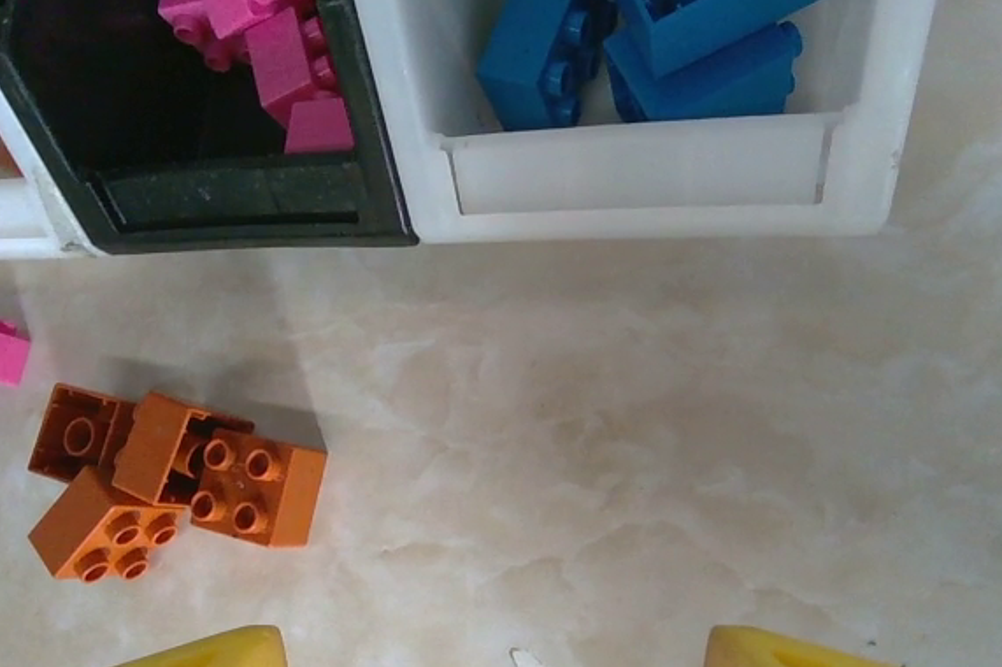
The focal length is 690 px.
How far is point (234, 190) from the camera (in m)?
0.208
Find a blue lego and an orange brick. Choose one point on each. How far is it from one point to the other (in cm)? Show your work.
Blue lego: at (539, 58), depth: about 19.0 cm
Orange brick: at (258, 485), depth: about 21.0 cm
Offset across the image: about 14.7 cm
Depth offset = 21.0 - 19.0 = 2.0 cm
Total distance = sqrt(offset across the image^2 + depth offset^2) = sqrt(14.7^2 + 2.0^2) = 14.8 cm
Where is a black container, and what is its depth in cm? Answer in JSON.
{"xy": [158, 146], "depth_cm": 24.6}
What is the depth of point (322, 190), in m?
0.199
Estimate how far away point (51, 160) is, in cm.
21.4
